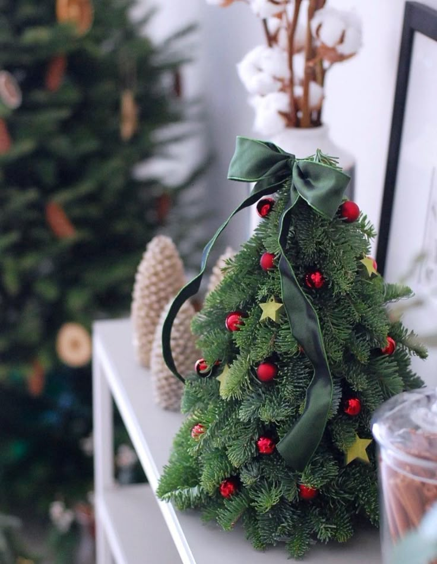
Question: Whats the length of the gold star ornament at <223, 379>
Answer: approximately 1.3 inches

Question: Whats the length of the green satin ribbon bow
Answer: approximately 12.4 inches

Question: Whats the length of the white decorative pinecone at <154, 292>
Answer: approximately 6.9 inches

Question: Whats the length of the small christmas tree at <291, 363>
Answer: approximately 15.7 inches

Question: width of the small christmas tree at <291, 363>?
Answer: approximately 10.2 inches

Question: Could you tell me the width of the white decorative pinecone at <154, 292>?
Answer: approximately 2.3 inches

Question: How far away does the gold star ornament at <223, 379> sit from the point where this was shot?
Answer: approximately 43.7 inches

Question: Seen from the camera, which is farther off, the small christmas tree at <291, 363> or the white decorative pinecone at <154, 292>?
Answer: the white decorative pinecone

